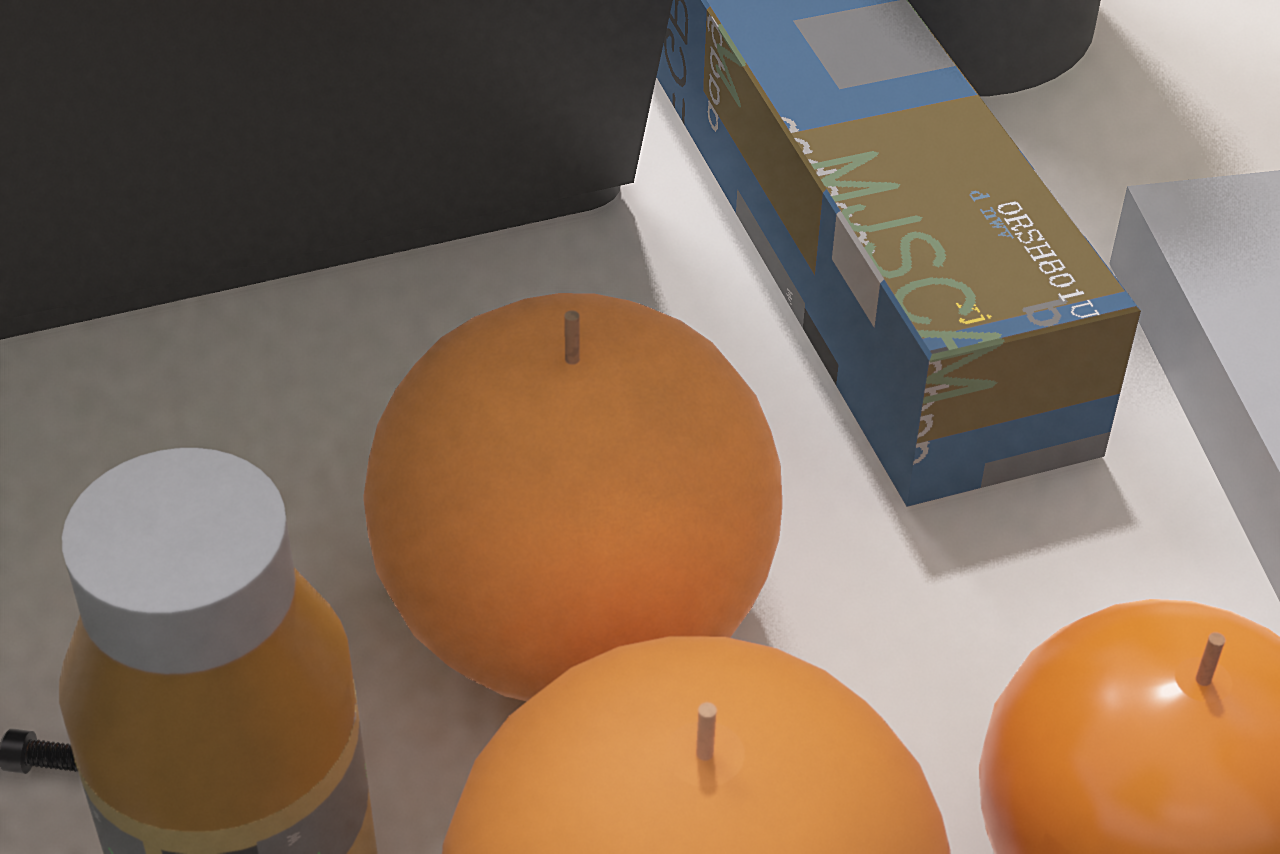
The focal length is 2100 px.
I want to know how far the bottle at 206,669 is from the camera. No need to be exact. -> 29 centimetres
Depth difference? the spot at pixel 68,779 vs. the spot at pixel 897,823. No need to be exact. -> 8 centimetres
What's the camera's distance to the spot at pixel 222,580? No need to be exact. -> 28 centimetres
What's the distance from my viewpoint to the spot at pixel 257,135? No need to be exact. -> 42 centimetres
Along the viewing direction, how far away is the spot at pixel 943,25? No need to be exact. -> 51 centimetres
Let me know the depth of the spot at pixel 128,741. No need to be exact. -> 29 centimetres
